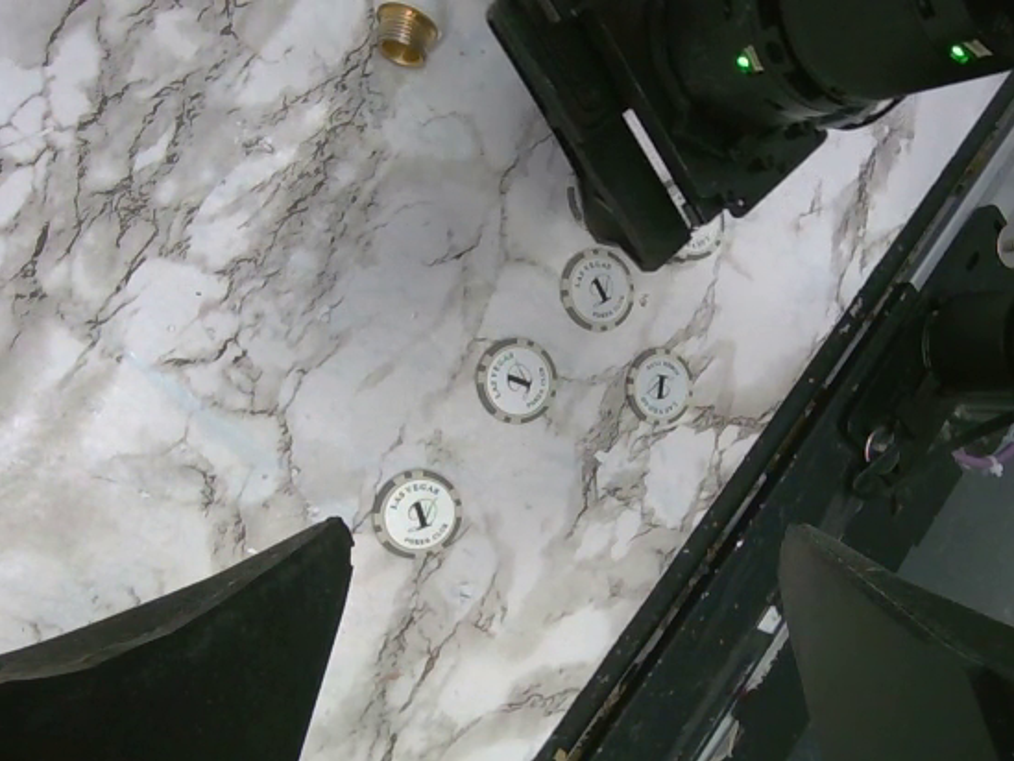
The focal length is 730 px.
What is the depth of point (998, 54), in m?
0.147
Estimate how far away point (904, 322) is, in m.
0.456
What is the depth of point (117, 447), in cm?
27.2
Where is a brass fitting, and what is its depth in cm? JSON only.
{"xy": [407, 32], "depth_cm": 28.5}
